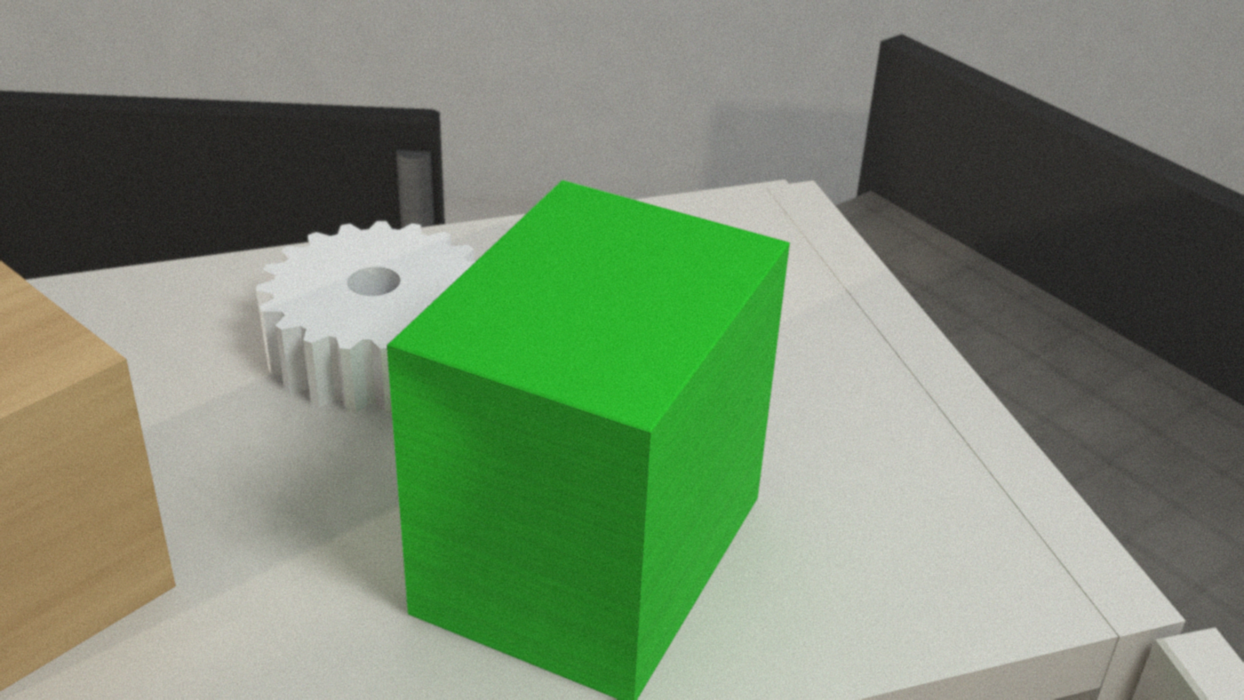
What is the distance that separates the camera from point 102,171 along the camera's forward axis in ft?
3.82

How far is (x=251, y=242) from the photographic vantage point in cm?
120.3

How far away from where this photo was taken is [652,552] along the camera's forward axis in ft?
0.81

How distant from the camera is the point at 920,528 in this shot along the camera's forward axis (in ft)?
1.01

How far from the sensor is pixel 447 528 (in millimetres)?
261

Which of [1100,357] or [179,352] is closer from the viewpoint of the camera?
[179,352]

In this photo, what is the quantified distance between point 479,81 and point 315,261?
2255mm

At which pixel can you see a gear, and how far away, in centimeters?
(350, 307), 33.3 centimeters

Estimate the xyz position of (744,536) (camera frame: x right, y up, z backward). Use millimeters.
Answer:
(26, -40, -303)

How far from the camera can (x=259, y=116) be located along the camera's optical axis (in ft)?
3.71

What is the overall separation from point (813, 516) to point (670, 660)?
0.174 ft

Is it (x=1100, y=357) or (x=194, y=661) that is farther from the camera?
(x=1100, y=357)

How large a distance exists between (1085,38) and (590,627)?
7.994 ft

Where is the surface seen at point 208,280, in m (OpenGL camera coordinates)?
(-0.110, 0.019, -0.374)

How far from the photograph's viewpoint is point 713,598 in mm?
288

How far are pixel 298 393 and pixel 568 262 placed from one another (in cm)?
10.3

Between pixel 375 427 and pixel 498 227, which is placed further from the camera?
pixel 498 227

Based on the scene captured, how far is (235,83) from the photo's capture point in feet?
8.41
